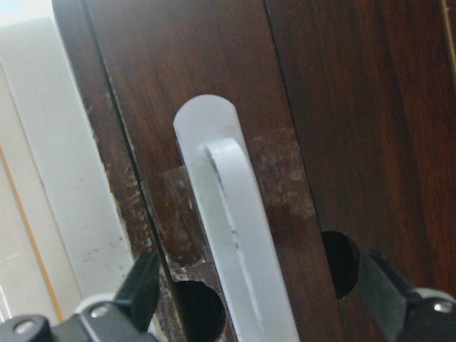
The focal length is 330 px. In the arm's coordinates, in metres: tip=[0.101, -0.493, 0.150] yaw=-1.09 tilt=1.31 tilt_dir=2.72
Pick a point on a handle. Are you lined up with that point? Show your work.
Handle: at (236, 234)
Spot straight below the gripper: (257, 250)
Offset right in the picture: about 0.007 m, ignoring height (the point only appears left of the landing spot because of the viewpoint)
Offset up in the picture: about 0.033 m
Picture right, in the arm's axes = (cos(yaw), sin(yaw)) = (cos(-1.09), sin(-1.09)) = (0.462, -0.887)
Picture up, in the arm's axes = (-sin(yaw), cos(yaw)) = (0.887, 0.462)
Move = offset right * picture right + offset up * picture up = 0.007 * (0.462, -0.887) + 0.033 * (0.887, 0.462) = (0.033, 0.009) m
Target = tip + move = (0.101, -0.493) + (0.033, 0.009) = (0.134, -0.484) m
Distance to move = sqrt(0.033^2 + 0.009^2) = 0.034 m
Lined up (within 0.02 m)? 0.034 >= 0.02, so no
